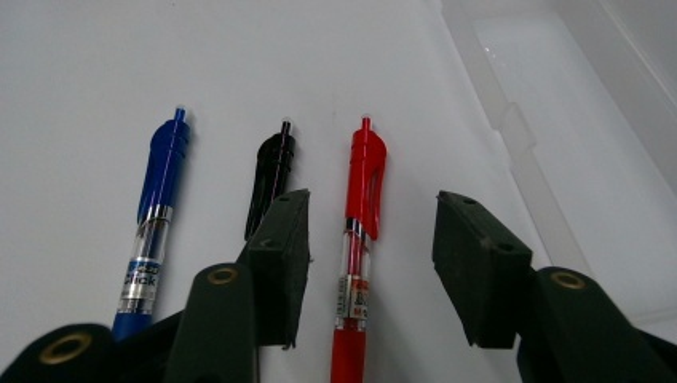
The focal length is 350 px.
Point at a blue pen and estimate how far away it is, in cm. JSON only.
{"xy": [173, 134], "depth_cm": 16.0}
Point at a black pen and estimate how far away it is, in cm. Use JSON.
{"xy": [275, 150], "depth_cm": 15.7}
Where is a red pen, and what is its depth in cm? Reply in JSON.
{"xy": [368, 155], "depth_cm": 15.5}
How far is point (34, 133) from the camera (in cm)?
17.2
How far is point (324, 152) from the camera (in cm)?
16.6
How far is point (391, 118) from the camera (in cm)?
17.4
